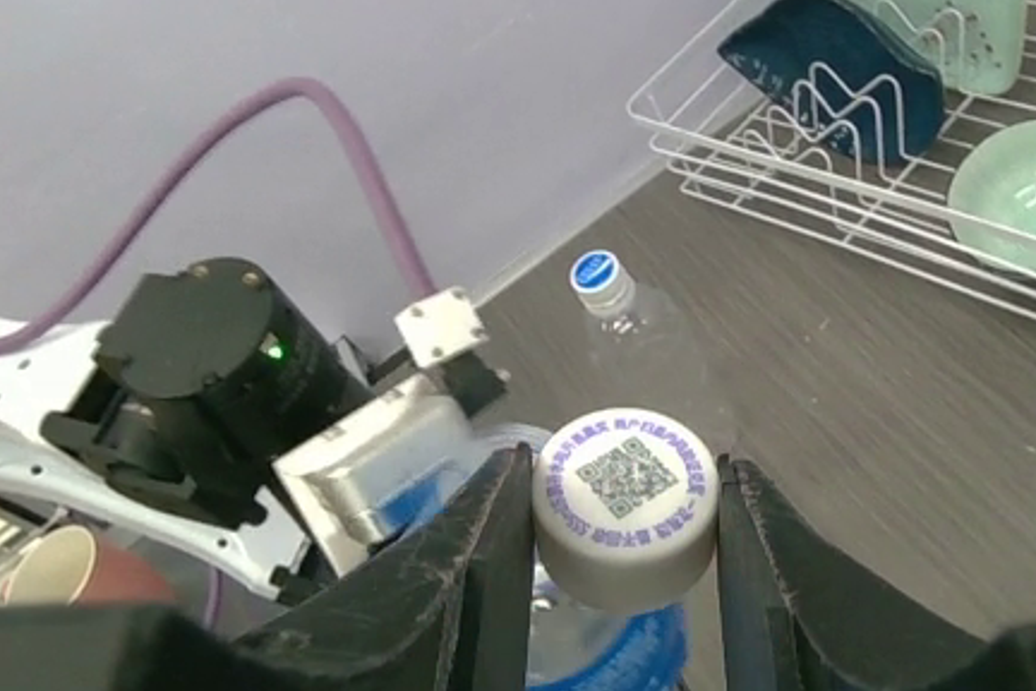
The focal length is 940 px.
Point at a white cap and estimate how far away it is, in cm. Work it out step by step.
Position in the image: (627, 485)
Endpoints: (625, 409), (625, 613)
Size in the image = 613 − 409 = 204 px
True size ≈ 3.1 cm
Distance from the camera = focal length × true size / size in the image = 940 × 3.1 / 204 = 14.3 cm
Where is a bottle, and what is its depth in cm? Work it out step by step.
Position in the image: (648, 358)
Endpoints: (600, 378), (693, 334)
Size in the image = √((693 − 600)² + (378 − 334)²) = 103 px
True size ≈ 6.5 cm
Distance from the camera = focal length × true size / size in the image = 940 × 6.5 / 103 = 59.3 cm
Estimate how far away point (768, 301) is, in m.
0.749
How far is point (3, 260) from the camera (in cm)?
69.4
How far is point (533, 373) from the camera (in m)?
0.795
